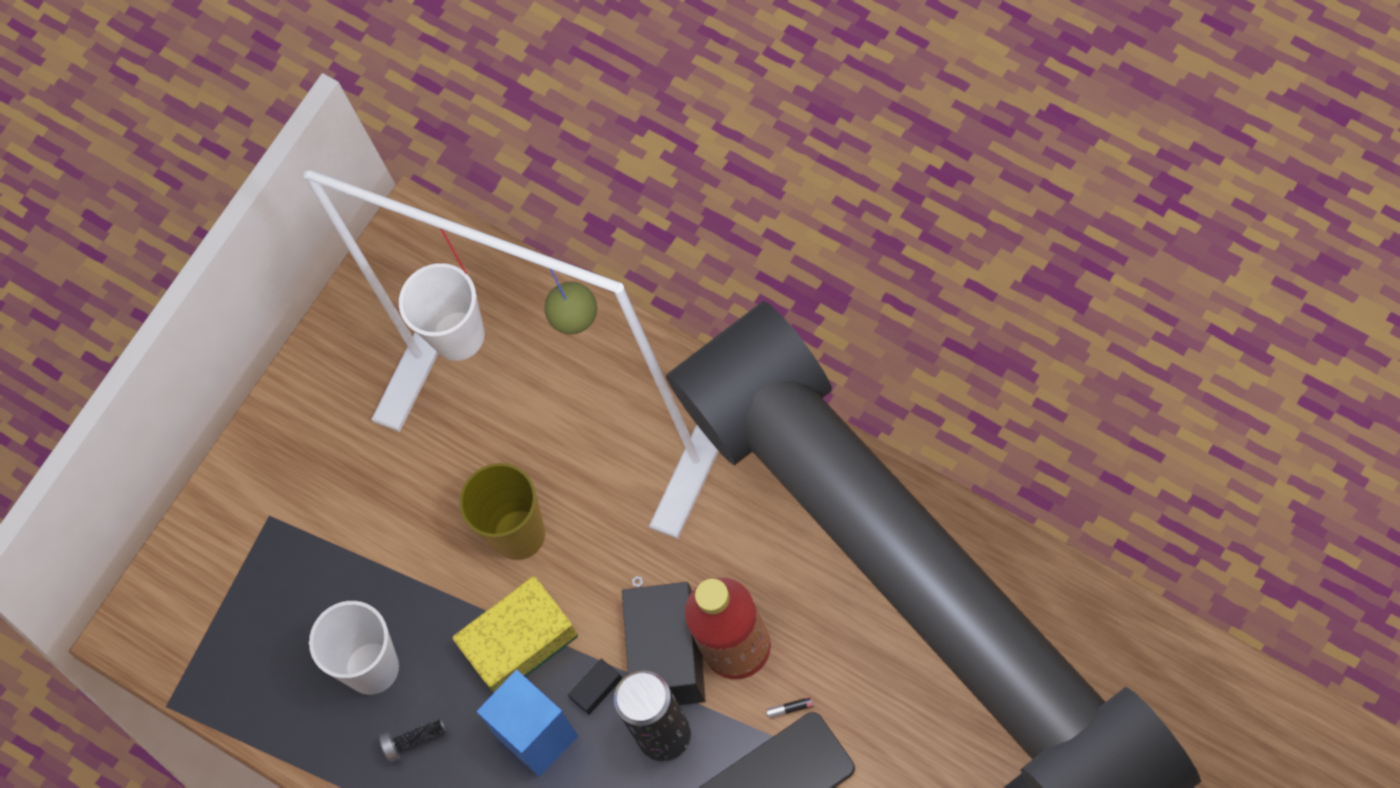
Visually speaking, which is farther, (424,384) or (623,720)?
(424,384)

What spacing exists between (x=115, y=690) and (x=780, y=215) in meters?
1.203

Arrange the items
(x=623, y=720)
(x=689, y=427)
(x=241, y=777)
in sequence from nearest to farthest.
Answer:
(x=623, y=720) → (x=689, y=427) → (x=241, y=777)

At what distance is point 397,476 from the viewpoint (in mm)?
3668

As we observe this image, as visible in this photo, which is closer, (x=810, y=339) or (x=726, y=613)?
(x=726, y=613)

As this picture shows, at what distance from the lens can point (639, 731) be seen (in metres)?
3.418

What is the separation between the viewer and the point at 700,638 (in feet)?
11.265

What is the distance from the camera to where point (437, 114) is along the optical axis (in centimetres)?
481.4

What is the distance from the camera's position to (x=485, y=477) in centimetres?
355.5

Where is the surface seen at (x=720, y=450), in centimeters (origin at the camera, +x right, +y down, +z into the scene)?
(1.8, 5.0, 321.1)

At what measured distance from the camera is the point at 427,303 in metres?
3.414

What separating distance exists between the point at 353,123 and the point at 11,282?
1.229 m

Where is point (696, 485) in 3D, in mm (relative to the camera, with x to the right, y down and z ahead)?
(-3, 90, 3602)

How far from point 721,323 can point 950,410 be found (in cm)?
31.8

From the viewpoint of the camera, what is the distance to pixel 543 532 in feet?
11.824

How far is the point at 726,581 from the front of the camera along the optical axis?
11.287 feet

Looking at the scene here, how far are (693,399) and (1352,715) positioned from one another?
2.431 feet
